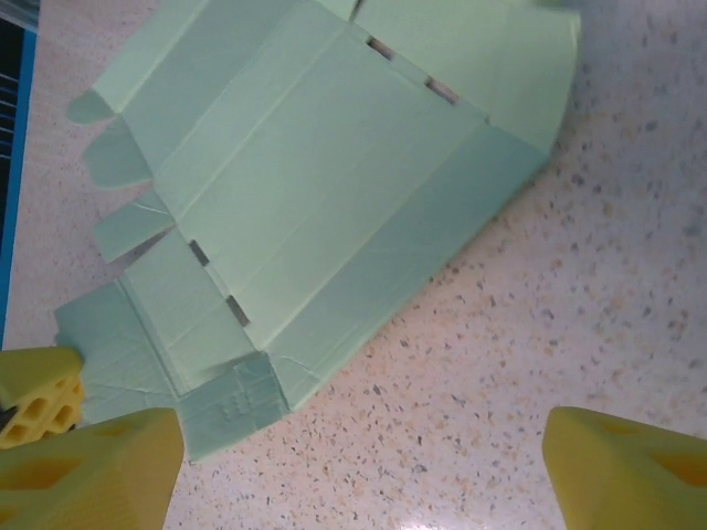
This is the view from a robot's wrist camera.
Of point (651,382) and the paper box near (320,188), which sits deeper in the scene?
My answer is the paper box near (320,188).
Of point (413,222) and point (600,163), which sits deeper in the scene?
My answer is point (413,222).
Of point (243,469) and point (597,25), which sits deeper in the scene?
My answer is point (243,469).
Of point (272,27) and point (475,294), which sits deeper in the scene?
My answer is point (272,27).
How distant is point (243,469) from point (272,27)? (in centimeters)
About 27.3 centimeters, straight-line.
